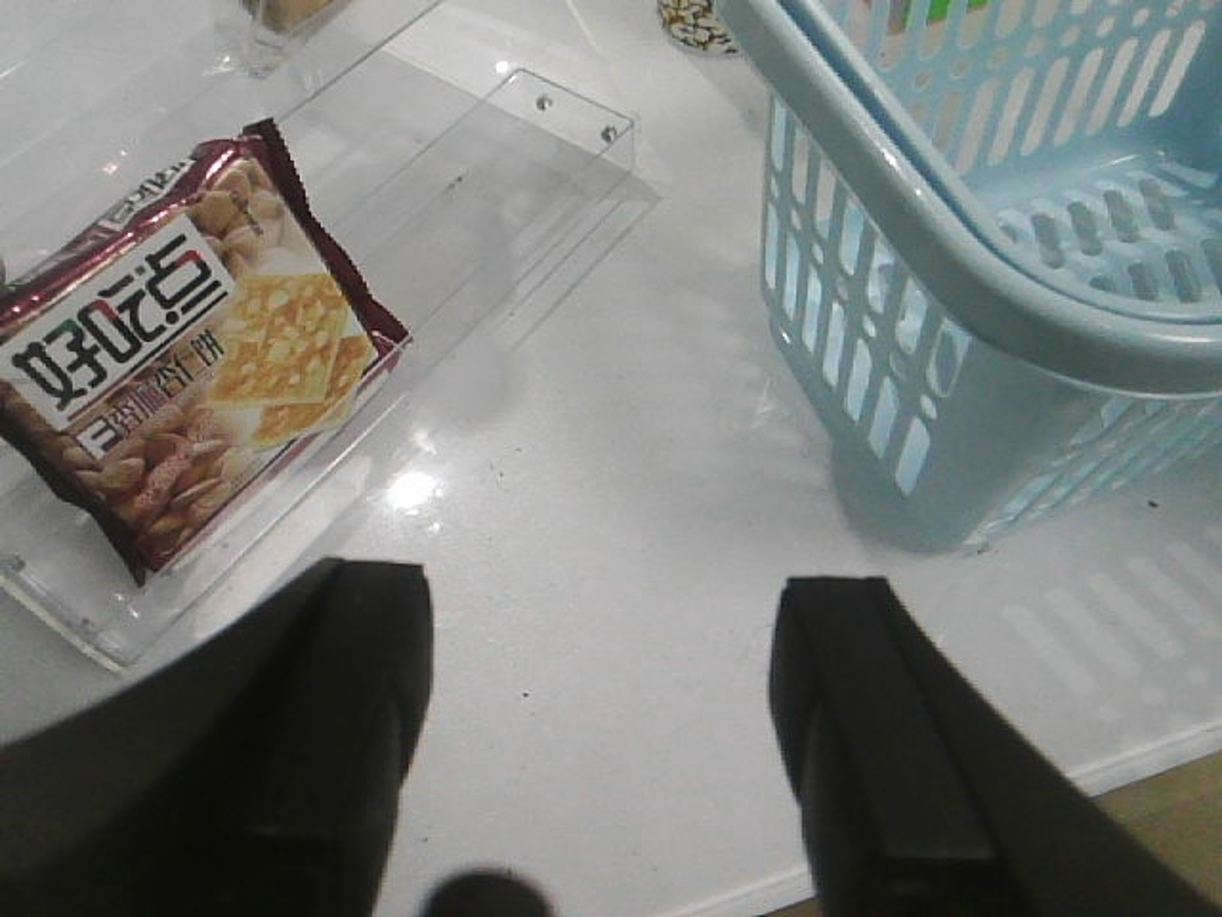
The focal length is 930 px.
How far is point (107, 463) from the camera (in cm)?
33.7
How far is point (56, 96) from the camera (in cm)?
55.6
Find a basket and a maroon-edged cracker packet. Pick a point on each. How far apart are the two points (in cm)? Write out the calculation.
Basket: pixel (990, 258), depth ≈ 23.1 cm
Maroon-edged cracker packet: pixel (201, 333), depth ≈ 34.9 cm
Difference in the image plane ≈ 24.5 cm
Depth difference = 34.9 - 23.1 = 11.8 cm
Distance = √(difference in the image plane² + depth difference²) = √(24.5² + 11.8²) = 27.2 cm
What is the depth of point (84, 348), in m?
0.319
